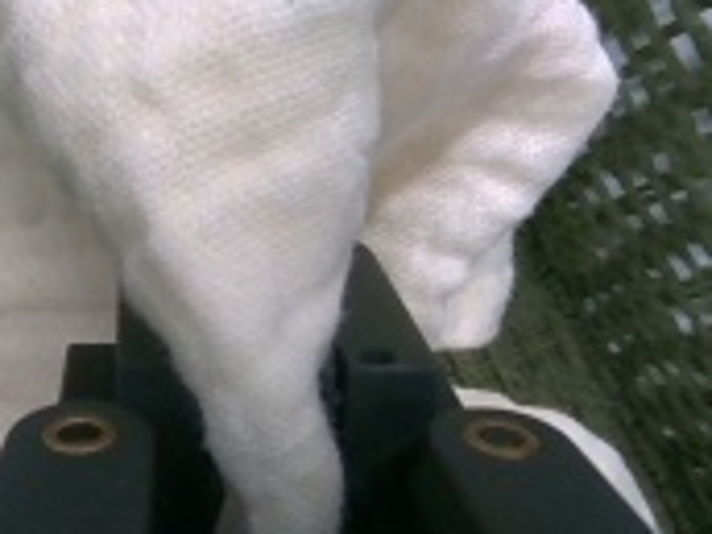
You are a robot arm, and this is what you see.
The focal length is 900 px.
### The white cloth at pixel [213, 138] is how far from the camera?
0.078 metres

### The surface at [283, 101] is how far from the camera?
0.080 metres

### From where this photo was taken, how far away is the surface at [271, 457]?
0.081 metres

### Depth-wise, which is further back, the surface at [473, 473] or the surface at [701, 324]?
the surface at [701, 324]

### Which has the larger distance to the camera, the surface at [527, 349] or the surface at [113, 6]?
the surface at [527, 349]

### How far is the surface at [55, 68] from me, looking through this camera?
0.077 metres

